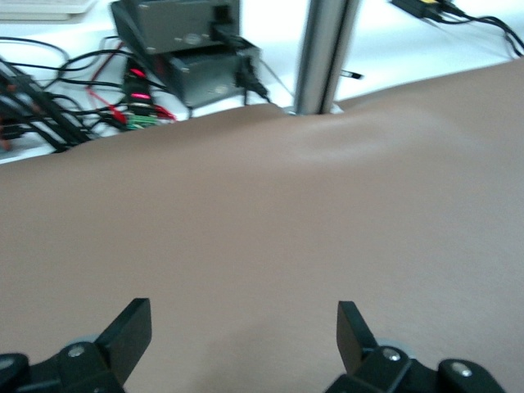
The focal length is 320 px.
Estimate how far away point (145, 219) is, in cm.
28.4
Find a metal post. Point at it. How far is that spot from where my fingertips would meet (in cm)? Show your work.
Where the fingertips would meet: pixel (244, 320), depth ≈ 16.4 cm
Metal post: pixel (326, 52), depth ≈ 34.1 cm
Ahead = object depth - fingertip depth = 34.1 - 16.4 = 17.7 cm
Right of the fingertips ≈ 7.7 cm
Down from the fingertips ≈ -22.1 cm
Straight-line distance = √(ahead² + right² + down²) = √(17.7² + 7.7² + (-22.1)²) = 29.3 cm
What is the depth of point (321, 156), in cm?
35.3
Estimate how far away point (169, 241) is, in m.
0.271
